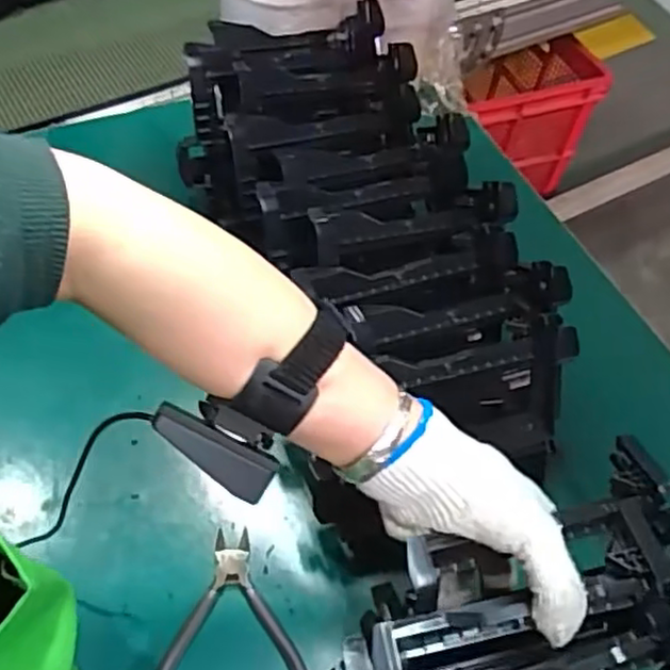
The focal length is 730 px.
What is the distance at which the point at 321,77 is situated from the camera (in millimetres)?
663

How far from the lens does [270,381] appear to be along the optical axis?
1.167ft

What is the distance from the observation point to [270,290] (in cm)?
36.0

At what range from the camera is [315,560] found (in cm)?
54.5

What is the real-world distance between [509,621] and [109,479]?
0.33m

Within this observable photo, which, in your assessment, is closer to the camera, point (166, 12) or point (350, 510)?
point (350, 510)

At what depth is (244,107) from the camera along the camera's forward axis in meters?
0.62

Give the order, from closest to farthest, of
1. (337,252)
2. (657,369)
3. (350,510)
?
(350,510) → (337,252) → (657,369)

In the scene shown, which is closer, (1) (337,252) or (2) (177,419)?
(2) (177,419)

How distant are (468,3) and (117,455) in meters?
0.82

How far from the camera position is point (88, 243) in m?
0.33

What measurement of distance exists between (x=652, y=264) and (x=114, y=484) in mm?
1751

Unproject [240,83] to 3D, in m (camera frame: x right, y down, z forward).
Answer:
(-0.081, -0.215, 0.639)

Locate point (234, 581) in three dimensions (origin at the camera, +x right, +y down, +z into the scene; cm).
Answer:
(-7.2, 17.8, 52.1)

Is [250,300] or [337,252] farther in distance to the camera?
[337,252]

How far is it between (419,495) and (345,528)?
0.453 ft

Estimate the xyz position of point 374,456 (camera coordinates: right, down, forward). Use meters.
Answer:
(0.020, 0.062, 0.372)

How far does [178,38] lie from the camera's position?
3.041 ft

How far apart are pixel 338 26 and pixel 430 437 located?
0.49 meters

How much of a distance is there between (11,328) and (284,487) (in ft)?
0.90

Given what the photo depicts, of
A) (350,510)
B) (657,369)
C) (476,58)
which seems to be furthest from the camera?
(476,58)

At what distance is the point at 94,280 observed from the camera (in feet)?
1.09

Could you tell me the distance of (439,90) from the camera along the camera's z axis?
85.7cm
